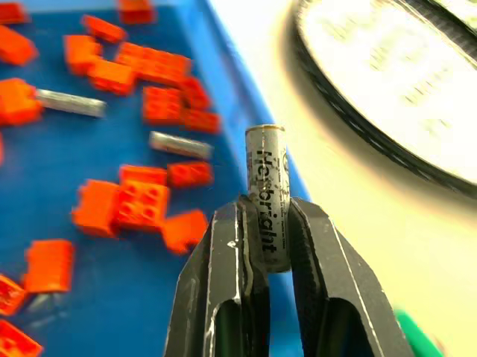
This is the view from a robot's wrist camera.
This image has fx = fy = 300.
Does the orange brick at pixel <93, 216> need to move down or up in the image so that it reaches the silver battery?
up

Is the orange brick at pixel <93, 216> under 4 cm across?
yes

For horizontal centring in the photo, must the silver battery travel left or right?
right

